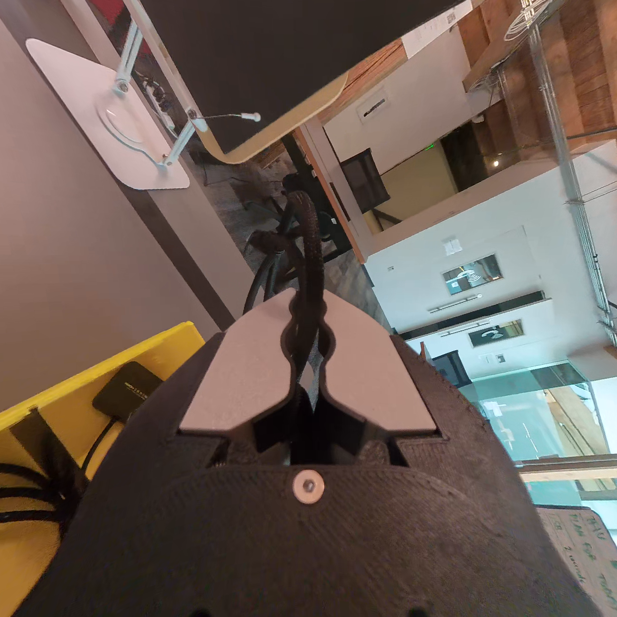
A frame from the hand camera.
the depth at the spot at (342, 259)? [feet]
13 feet or so.
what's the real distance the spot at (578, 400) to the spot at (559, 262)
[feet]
Roughly 7 feet in a straight line.
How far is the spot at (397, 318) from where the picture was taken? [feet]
Depth: 16 feet.
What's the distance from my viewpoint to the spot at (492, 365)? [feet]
Roughly 16 feet from the viewpoint.
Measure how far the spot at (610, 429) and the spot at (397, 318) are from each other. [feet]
~12 feet
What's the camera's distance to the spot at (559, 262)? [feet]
Close to 13 feet.
